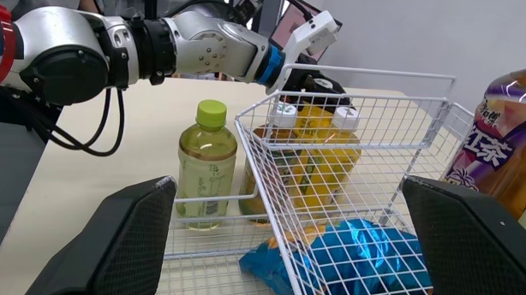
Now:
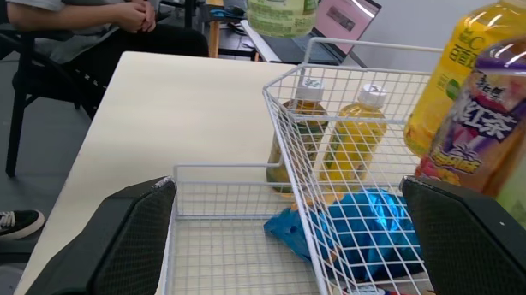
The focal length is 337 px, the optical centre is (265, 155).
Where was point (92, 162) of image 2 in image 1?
[43, 200]
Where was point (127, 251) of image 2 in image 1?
on the gripper
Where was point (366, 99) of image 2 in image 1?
[342, 125]
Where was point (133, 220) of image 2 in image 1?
on the gripper
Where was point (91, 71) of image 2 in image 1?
[42, 93]
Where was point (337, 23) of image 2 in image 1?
hidden
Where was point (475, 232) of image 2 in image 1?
on the gripper
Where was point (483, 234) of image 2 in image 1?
on the gripper
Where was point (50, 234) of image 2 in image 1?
out of view
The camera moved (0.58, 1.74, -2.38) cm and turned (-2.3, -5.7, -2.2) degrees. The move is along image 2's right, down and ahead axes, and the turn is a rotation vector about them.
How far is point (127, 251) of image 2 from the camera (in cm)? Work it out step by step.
Same point in image 1: it moves with the camera, so can't triangulate
Estimated depth ≈ 6.8 cm
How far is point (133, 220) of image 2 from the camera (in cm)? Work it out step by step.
Same point in image 1: it moves with the camera, so can't triangulate
Estimated depth ≈ 7.1 cm
